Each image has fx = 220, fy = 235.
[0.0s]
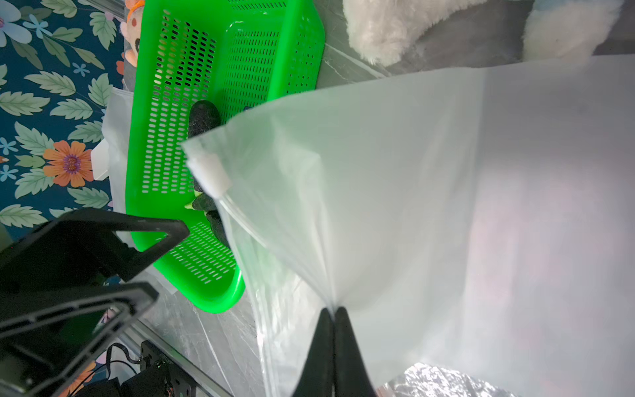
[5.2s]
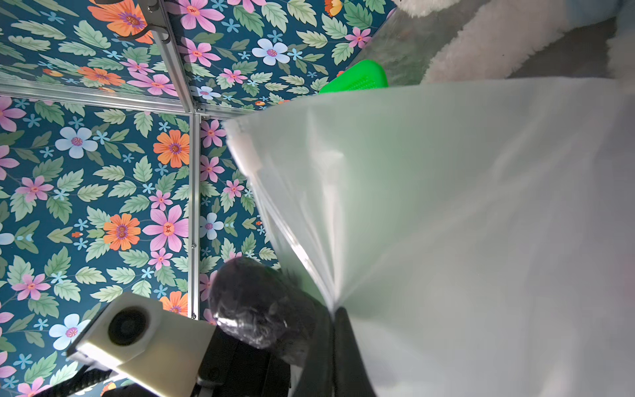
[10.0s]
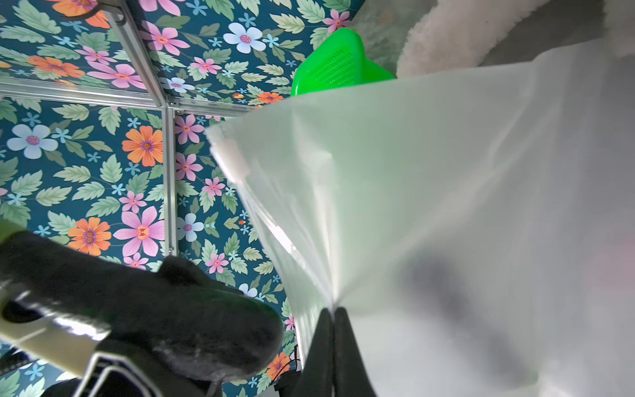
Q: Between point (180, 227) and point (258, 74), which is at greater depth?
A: Point (180, 227).
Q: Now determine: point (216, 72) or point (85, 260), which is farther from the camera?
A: Point (216, 72).
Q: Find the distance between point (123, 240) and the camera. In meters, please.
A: 0.658 m.
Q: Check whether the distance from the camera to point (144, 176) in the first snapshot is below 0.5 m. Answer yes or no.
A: Yes.
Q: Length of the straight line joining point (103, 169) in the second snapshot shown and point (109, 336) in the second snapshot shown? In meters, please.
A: 0.754 m.
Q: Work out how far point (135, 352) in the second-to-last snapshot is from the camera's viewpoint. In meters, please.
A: 0.143 m.
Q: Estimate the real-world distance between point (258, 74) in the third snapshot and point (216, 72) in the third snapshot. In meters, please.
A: 0.110 m.
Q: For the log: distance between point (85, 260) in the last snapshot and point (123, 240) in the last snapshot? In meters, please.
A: 0.738 m.
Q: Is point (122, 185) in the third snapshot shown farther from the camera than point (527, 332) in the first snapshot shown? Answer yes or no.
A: Yes.
